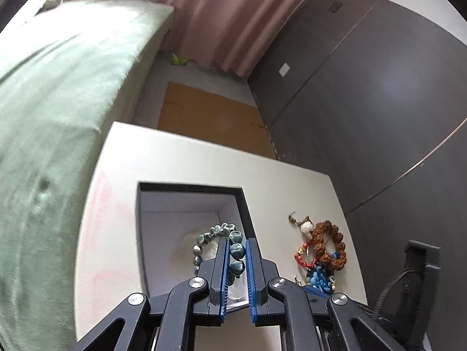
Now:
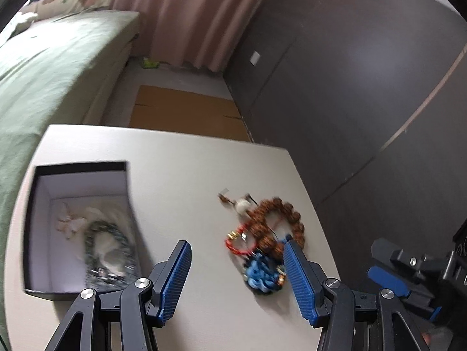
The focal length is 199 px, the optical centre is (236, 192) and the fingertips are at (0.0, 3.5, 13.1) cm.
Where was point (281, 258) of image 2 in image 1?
[333, 270]
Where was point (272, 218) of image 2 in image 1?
[323, 237]
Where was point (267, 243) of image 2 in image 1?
[326, 258]
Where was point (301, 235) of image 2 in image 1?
[343, 252]
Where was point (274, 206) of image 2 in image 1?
[326, 227]
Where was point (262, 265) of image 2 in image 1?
[321, 275]
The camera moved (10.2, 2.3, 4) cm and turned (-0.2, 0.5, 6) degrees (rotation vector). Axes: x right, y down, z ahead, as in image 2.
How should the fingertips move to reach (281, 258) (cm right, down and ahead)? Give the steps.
Same point in image 1: (333, 270)
Lens distortion: too large to triangulate
Depth by eye ~ 21.8 cm
Right of the camera ~ 5.2 cm
Down from the camera ~ 7.6 cm
Offset = (right, down, depth) - fingertips = (5.2, 7.6, 21.8) - (0.0, 3.5, 13.1) = (5.2, 4.1, 8.7) cm
Would closing now pinch that exact spot? no
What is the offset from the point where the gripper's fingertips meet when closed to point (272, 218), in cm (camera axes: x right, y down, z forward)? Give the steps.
Same point in image 1: (323, 237)
Lens distortion: too large to triangulate
Depth by eye ~ 27.3 cm
Right of the camera = (x - centre x) * depth / focal length = (272 - 236) * 27.3 / 199 = 4.9 cm
Down from the camera = (y - centre y) * depth / focal length = (218 - 192) * 27.3 / 199 = 3.6 cm
Offset = (right, down, depth) - fingertips = (4.9, 3.6, 27.3) - (0.0, 3.5, 13.1) = (4.9, 0.1, 14.2) cm
Would closing now pinch that exact spot? no
